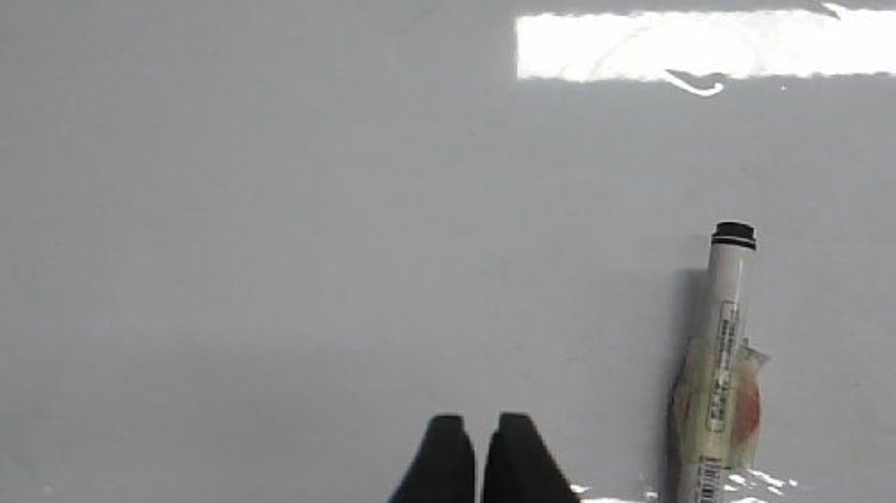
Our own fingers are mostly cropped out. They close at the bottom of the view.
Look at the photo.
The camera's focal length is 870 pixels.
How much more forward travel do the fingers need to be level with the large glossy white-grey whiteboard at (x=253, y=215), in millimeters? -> Around 211 mm
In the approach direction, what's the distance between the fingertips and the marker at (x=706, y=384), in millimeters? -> Around 161 mm
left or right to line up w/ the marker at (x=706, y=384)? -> Right
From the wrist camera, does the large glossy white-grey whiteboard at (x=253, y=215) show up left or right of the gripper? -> Left
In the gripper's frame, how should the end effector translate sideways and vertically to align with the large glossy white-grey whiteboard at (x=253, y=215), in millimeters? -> 82 mm to the left, then 38 mm down
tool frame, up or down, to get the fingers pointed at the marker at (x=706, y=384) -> Down
